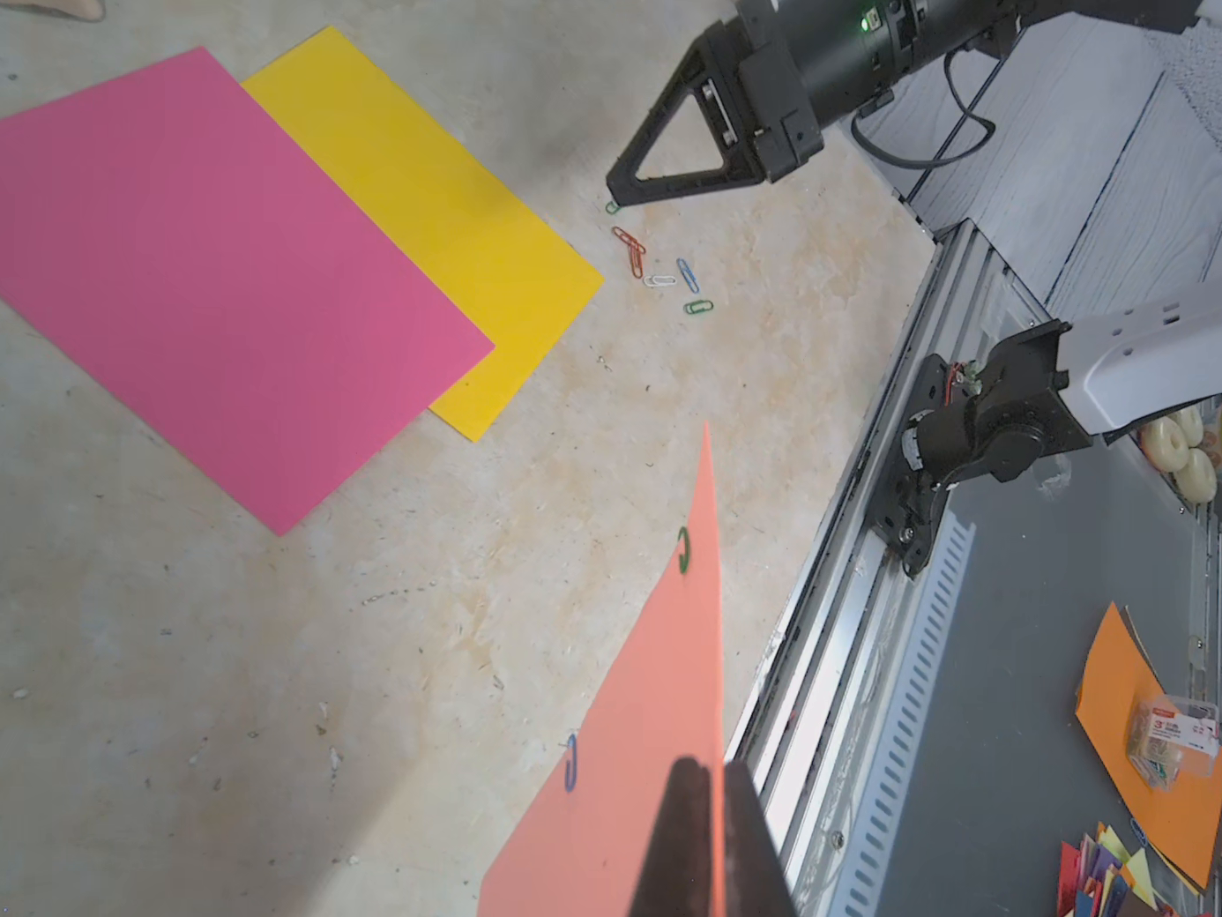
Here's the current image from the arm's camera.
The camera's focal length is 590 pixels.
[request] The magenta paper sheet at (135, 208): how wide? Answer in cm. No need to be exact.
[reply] 15 centimeters
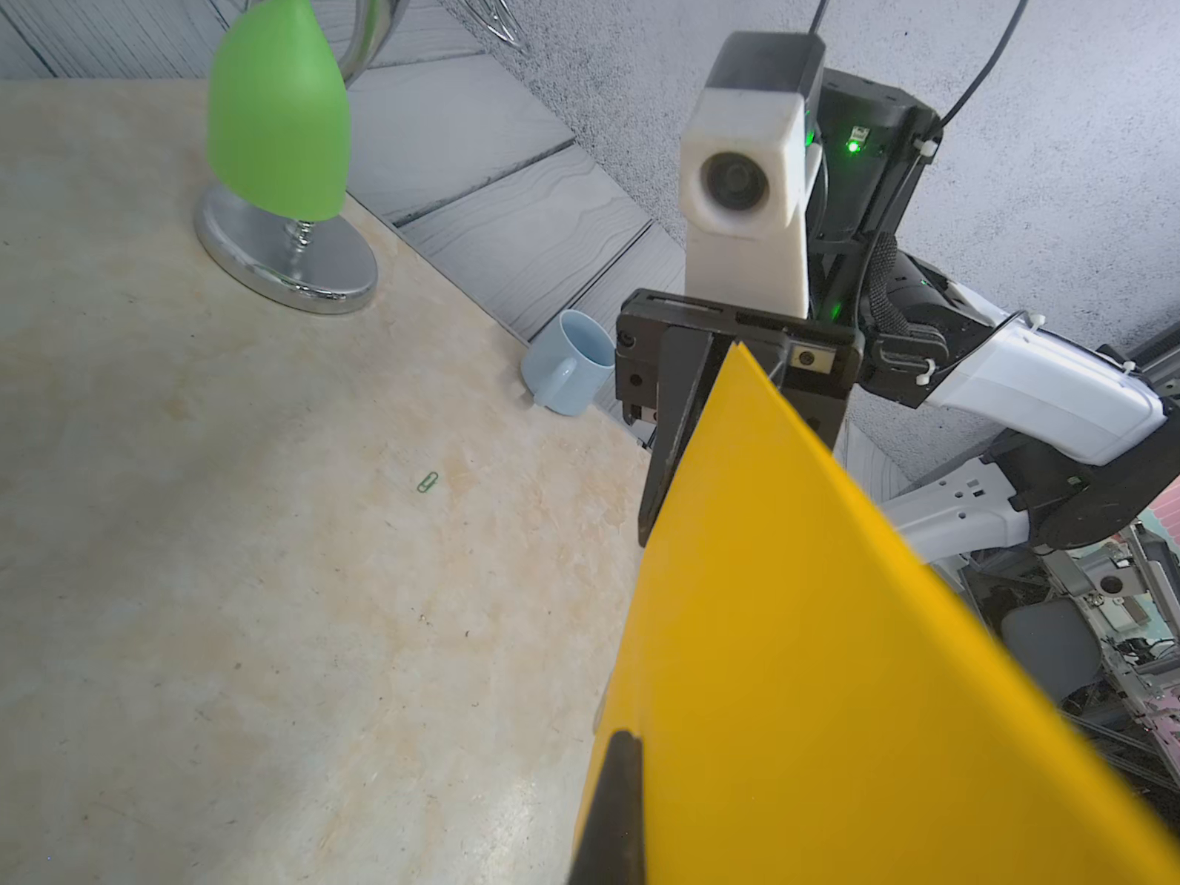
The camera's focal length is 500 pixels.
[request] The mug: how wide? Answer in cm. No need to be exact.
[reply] 9 centimeters
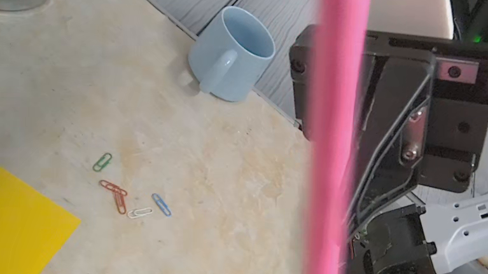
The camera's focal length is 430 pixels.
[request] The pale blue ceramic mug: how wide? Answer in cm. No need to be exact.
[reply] 10 centimeters
